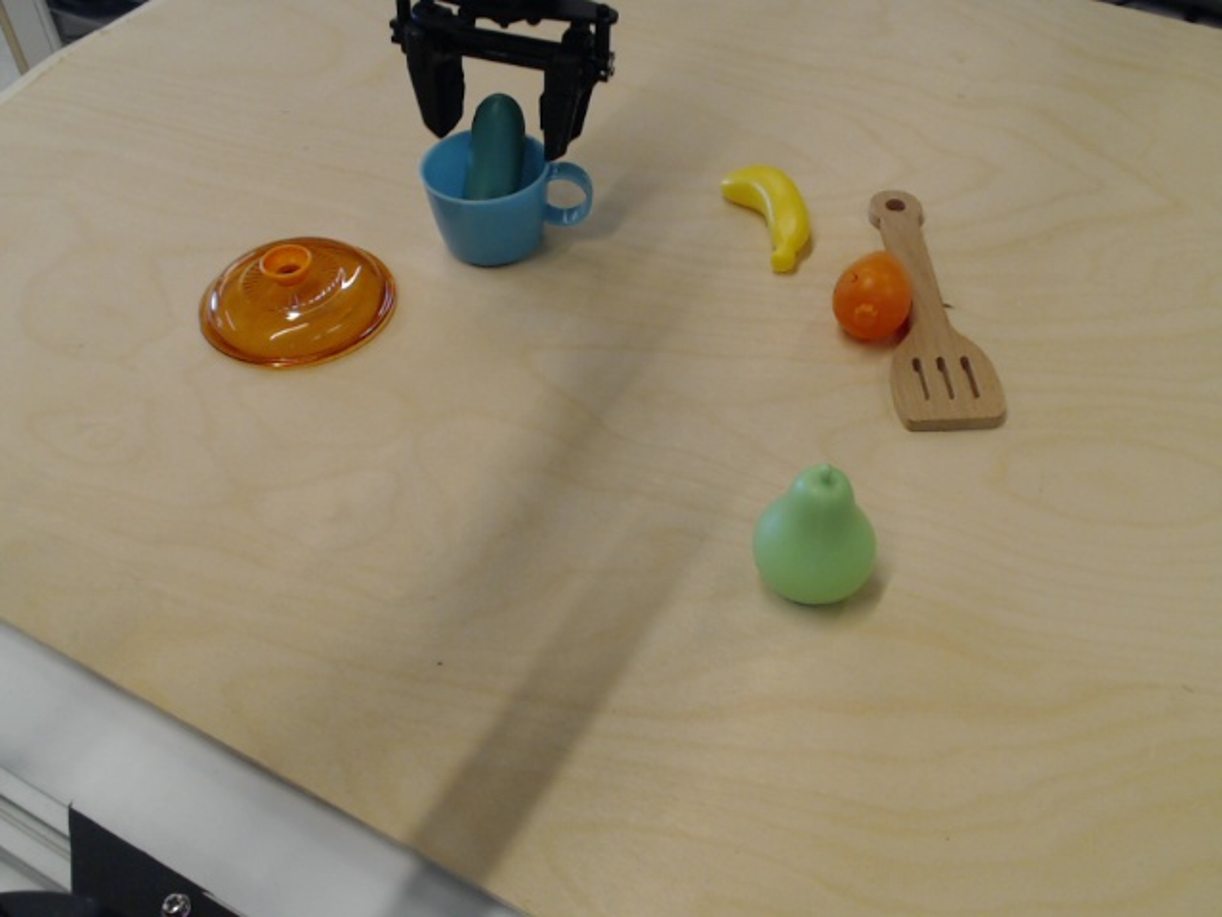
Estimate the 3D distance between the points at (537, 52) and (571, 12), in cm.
2.5
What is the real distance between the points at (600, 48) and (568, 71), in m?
0.017
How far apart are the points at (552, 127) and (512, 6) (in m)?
0.053
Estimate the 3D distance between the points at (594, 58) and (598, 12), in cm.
1.8
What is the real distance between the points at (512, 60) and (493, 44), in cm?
1.0
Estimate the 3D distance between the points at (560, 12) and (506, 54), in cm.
3.4
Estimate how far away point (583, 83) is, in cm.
49.7
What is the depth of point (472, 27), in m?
0.504
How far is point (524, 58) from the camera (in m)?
0.497
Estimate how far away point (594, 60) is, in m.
0.487
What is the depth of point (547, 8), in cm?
47.9
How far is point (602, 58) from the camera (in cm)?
48.8
